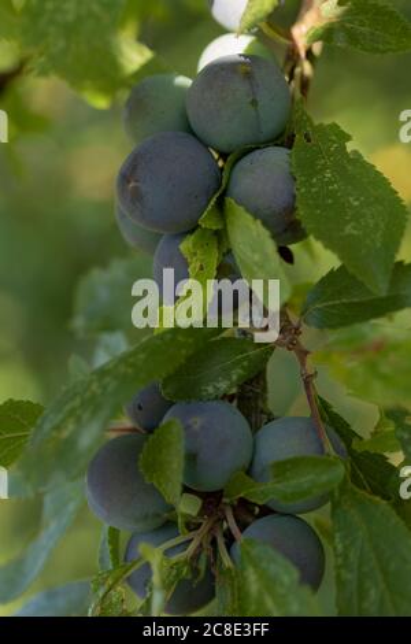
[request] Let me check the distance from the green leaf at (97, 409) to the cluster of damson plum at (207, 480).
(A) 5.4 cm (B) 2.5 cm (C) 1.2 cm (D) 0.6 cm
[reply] A
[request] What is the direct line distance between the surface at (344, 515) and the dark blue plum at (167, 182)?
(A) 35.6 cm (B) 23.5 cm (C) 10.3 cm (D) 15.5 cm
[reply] C
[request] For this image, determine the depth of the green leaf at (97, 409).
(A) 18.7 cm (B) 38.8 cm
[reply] B
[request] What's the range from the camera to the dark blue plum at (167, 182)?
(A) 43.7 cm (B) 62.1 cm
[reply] A
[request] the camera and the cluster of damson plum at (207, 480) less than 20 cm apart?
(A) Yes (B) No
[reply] B
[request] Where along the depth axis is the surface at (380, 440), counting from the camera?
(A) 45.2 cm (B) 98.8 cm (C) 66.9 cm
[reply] A
